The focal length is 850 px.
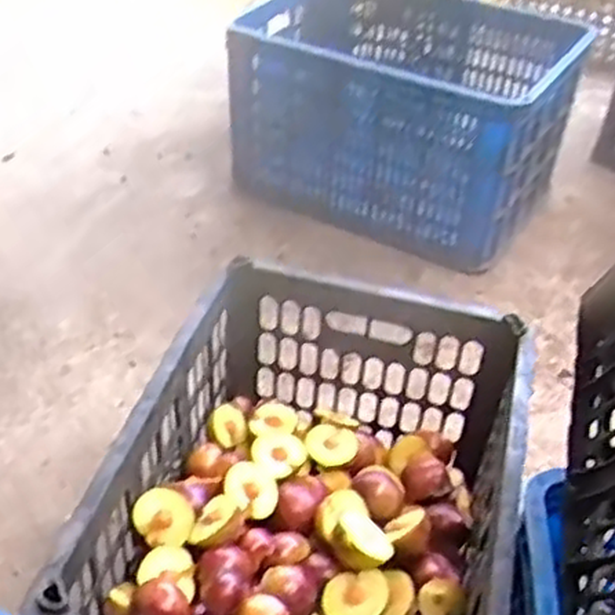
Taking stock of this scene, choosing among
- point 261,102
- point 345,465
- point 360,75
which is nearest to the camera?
point 345,465

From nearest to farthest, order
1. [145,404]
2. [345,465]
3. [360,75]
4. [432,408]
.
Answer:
[145,404] < [345,465] < [432,408] < [360,75]

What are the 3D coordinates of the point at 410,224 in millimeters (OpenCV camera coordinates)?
(178, -144, 1501)

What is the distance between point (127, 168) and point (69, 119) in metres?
0.230

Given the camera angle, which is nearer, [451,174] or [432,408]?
[432,408]

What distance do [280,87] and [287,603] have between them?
3.216 ft

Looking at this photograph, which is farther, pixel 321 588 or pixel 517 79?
pixel 517 79

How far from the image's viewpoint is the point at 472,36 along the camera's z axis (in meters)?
1.637

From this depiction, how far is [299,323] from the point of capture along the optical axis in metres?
1.009

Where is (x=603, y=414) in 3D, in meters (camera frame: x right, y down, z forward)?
(0.241, 0.088, 0.704)

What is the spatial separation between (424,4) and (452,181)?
44.8 centimetres

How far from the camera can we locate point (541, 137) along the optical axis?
1.405 meters

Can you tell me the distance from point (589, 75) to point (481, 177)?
86.9cm

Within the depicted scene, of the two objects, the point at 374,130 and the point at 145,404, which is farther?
the point at 374,130

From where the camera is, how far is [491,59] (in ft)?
5.340

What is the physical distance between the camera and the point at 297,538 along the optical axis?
836mm

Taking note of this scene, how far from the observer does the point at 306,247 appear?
4.868ft

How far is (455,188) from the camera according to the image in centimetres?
141.5

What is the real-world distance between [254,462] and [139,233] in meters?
0.755

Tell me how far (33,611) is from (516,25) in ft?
4.477

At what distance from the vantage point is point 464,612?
2.567 feet

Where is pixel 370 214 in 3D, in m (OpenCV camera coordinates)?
(0.110, -0.164, 1.529)

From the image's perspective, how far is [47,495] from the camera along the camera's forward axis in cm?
105.8
